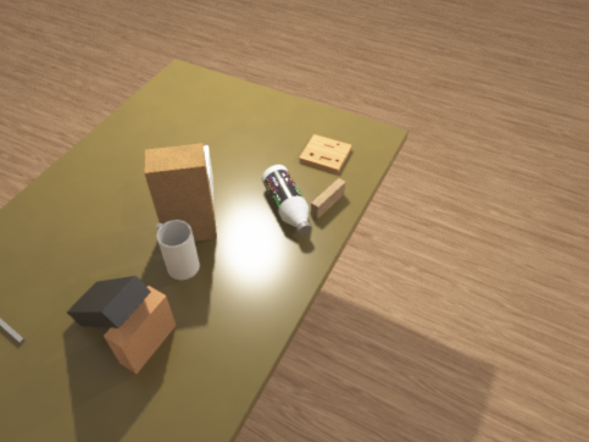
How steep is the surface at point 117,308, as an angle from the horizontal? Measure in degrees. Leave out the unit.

46

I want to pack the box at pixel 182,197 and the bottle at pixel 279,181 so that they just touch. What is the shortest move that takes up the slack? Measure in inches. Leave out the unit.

5.1

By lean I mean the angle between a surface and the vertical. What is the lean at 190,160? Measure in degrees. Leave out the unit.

90

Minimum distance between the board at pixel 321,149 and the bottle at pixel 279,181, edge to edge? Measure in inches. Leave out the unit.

2.9

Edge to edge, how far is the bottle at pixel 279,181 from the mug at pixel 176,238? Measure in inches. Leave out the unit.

7.9

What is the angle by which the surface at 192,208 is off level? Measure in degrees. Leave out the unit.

90

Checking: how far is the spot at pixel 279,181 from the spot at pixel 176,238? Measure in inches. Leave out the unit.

10.4

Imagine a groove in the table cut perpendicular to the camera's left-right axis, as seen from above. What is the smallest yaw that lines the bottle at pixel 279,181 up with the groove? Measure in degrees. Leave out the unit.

24

